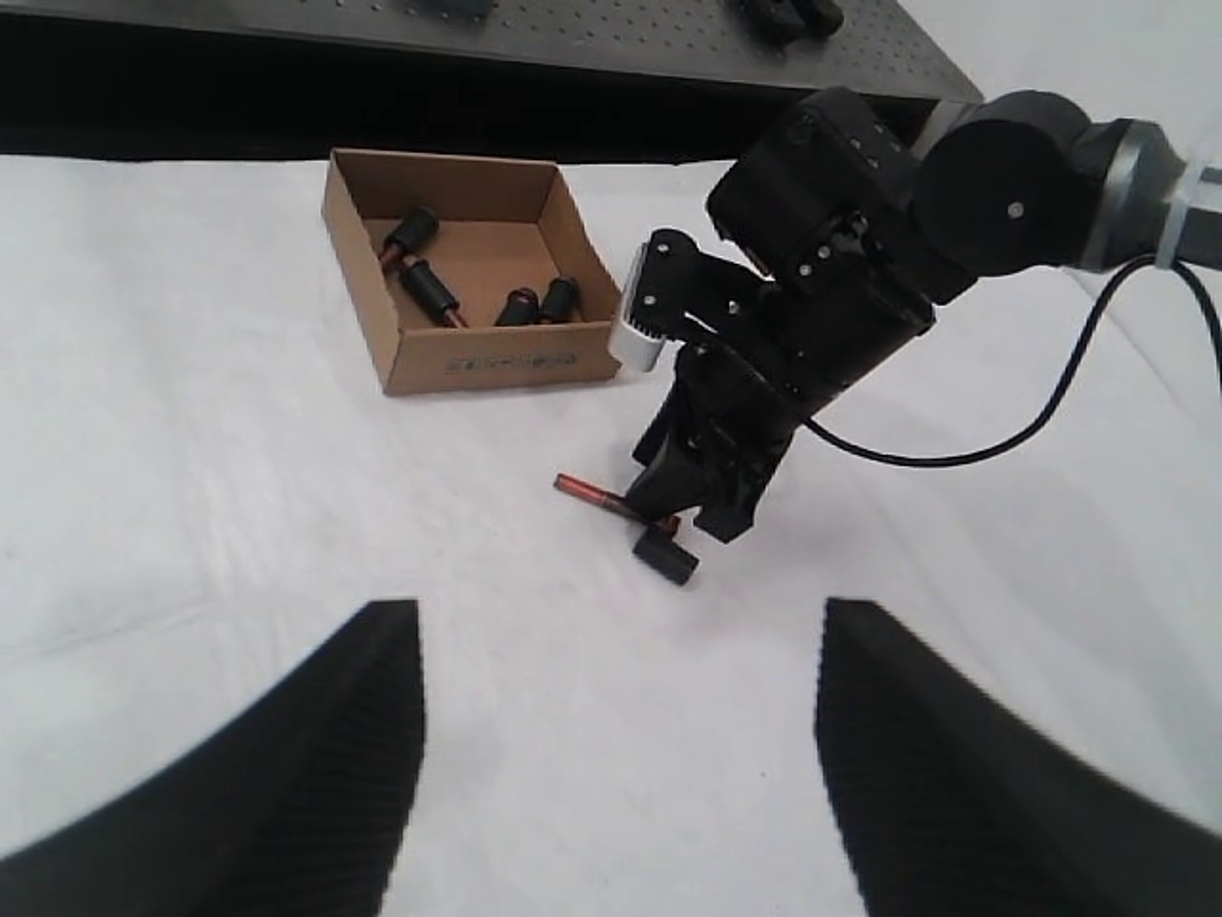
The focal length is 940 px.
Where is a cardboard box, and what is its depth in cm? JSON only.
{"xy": [510, 234], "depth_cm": 64.1}
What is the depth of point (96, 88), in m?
0.569
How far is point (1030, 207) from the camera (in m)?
0.337
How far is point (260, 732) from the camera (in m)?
0.084
